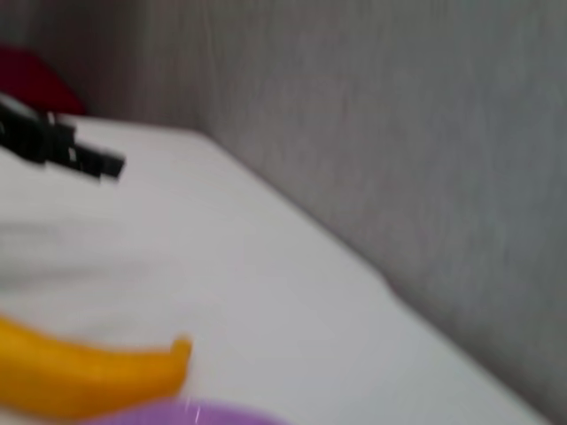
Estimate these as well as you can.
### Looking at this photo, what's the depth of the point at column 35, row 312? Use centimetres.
About 38 centimetres.

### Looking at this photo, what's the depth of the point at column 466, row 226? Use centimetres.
About 62 centimetres.

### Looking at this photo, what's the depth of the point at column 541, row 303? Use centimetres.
About 57 centimetres.

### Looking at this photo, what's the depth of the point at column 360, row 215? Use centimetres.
About 72 centimetres.

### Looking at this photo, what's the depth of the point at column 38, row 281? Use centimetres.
About 41 centimetres.

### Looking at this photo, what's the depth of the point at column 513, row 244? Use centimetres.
About 58 centimetres.

